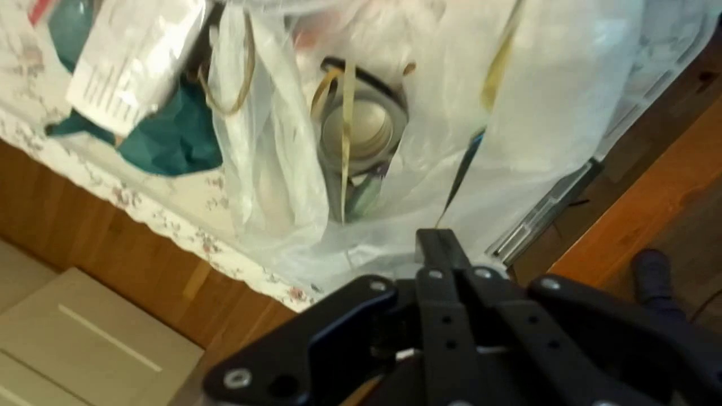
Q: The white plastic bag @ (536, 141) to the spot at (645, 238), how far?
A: ~28.9 centimeters
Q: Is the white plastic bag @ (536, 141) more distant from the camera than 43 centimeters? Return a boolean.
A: false
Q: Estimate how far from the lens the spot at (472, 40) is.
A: ~29.3 centimeters
